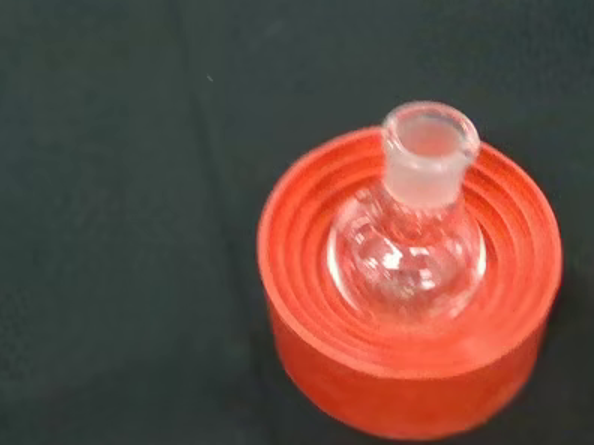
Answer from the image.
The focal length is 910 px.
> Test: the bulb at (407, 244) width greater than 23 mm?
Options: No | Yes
Yes
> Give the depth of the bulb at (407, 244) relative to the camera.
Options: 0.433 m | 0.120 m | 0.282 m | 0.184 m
0.282 m
